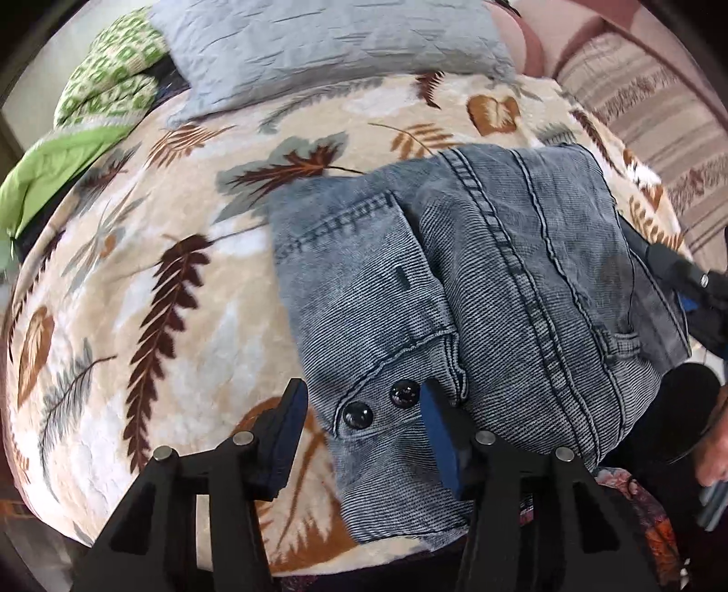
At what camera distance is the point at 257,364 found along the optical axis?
0.560 feet

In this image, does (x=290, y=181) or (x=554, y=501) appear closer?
(x=554, y=501)

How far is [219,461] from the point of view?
6.1cm

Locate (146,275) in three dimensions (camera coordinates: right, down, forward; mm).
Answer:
(-196, -35, 196)

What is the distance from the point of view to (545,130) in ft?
1.01

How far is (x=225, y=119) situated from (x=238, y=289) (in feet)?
1.03

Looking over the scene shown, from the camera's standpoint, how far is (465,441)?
0.07m

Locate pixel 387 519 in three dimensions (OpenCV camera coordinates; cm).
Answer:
(1.1, 8.6, 9.4)

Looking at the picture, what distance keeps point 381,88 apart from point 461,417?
452mm

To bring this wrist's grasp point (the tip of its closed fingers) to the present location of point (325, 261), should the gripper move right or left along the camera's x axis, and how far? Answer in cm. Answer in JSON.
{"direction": "left", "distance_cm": 2.0}

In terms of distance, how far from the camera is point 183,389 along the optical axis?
161 mm

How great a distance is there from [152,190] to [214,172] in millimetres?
93

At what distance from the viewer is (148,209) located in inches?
9.14

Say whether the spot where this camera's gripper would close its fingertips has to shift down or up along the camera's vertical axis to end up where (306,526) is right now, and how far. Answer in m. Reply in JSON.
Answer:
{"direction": "down", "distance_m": 0.100}

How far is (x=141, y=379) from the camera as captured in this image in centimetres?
16.1

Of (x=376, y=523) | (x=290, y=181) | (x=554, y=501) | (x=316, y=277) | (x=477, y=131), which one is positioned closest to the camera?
(x=554, y=501)

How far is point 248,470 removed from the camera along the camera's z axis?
63mm

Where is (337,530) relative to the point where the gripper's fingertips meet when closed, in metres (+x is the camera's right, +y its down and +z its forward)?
(-0.016, 0.103, 0.008)

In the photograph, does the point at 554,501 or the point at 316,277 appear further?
the point at 316,277

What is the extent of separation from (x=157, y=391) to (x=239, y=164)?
24.3 centimetres

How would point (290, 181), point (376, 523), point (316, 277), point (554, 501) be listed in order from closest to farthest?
point (554, 501) < point (376, 523) < point (316, 277) < point (290, 181)

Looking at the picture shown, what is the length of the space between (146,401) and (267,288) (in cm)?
13.0

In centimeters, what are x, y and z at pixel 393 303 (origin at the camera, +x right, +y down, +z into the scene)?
(1.5, -0.5, 13.3)

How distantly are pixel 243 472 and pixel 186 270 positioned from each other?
0.647 feet

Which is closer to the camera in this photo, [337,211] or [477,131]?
[337,211]

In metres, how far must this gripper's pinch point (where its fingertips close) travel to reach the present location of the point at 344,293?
0.05

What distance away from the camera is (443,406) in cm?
9.1
